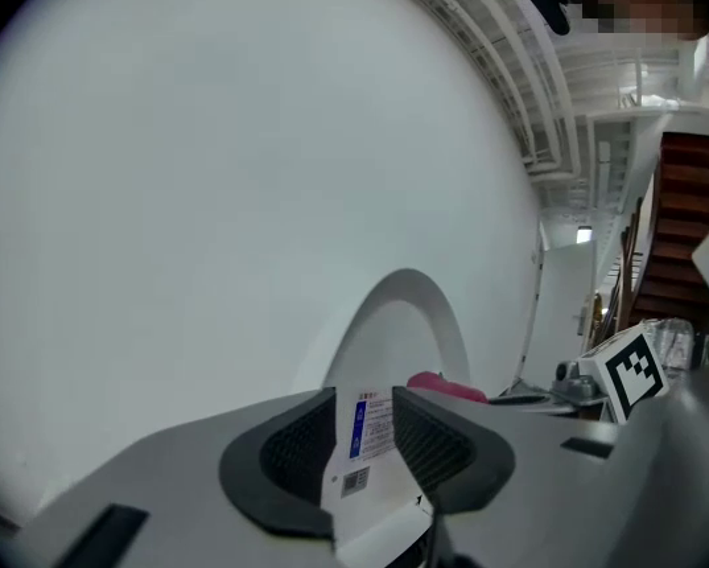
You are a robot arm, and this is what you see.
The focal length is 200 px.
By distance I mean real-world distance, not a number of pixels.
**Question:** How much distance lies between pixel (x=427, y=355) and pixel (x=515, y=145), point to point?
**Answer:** 193.7 cm

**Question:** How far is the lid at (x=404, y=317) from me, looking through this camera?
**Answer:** 29.4 cm

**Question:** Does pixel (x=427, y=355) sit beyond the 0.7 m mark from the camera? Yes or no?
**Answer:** no

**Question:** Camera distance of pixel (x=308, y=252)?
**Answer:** 24.5 cm

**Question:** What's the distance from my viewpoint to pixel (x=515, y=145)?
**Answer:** 116.8 cm

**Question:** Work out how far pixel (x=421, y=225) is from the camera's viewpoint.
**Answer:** 41.6 cm

